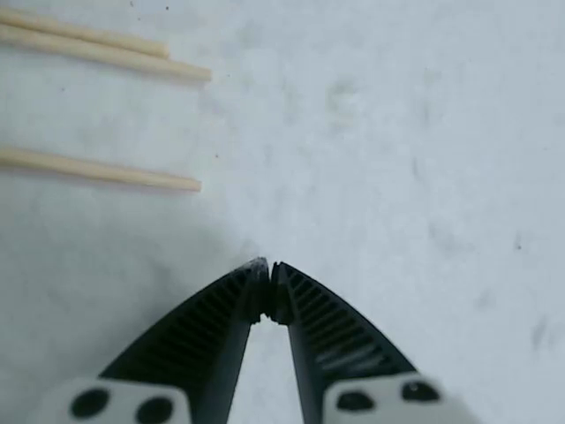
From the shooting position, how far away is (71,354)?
0.404 feet

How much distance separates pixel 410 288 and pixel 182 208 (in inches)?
3.85

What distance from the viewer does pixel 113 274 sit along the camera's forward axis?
130mm

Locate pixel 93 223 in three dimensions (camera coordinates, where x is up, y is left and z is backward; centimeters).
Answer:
(-0.3, 6.4, -12.9)

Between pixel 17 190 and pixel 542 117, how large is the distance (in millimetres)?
233

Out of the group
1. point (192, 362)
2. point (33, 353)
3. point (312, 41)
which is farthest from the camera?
point (312, 41)

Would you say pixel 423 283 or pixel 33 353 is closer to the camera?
pixel 33 353

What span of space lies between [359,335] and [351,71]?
0.116 metres

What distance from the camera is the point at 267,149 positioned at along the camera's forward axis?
15.3cm

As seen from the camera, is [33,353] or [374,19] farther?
[374,19]

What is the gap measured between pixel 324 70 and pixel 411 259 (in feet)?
0.287

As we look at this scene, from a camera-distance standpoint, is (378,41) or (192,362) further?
(378,41)

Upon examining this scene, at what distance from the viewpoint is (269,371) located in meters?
0.143

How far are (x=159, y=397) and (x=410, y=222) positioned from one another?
5.02 inches

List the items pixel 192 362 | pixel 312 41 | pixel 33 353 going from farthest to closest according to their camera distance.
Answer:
pixel 312 41 > pixel 33 353 > pixel 192 362

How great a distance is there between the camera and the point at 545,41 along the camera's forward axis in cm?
21.3

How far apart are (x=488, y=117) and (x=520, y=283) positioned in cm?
8.1

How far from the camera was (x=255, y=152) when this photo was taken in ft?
0.497

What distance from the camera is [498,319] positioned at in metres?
0.180

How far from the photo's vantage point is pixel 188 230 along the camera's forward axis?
0.139 metres

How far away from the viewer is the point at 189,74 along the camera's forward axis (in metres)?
0.146

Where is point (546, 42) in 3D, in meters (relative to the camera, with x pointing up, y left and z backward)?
(0.091, -0.137, -0.213)

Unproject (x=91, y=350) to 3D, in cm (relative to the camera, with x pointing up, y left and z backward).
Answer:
(-4.3, 6.3, -12.5)
